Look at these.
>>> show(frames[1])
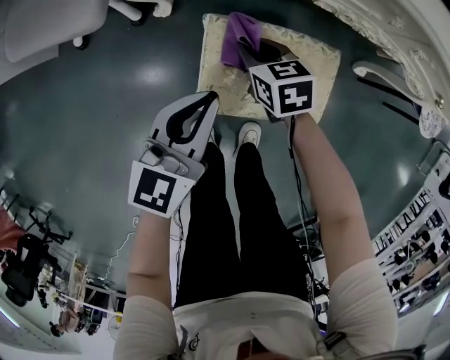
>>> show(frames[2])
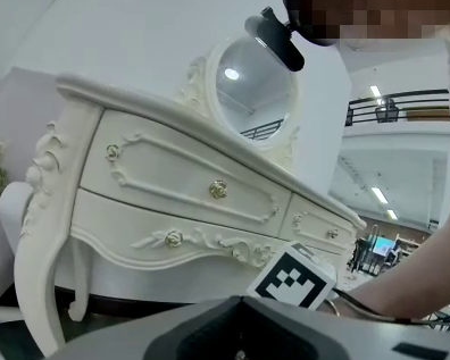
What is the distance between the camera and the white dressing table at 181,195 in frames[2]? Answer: 10.0 inches
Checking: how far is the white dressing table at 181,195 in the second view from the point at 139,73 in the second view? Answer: 23.6 inches
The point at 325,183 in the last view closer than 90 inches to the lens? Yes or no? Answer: yes
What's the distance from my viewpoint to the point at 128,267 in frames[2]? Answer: 8.6 inches
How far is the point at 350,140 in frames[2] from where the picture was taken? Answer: 108.3 inches
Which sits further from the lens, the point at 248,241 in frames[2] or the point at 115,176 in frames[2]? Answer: the point at 248,241 in frames[2]
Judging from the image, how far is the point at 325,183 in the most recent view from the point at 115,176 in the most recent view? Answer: 47.0 inches
